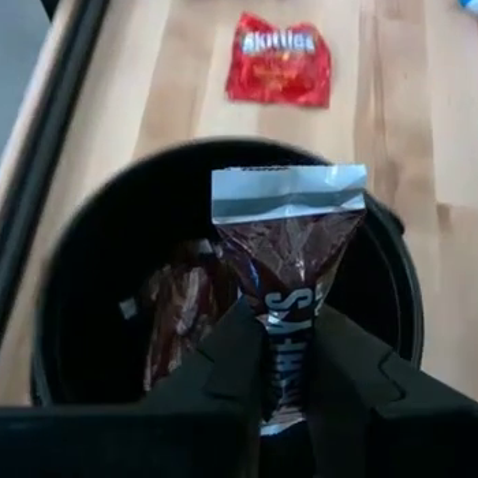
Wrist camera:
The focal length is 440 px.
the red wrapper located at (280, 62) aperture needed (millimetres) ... 77
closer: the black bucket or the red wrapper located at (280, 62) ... black bucket
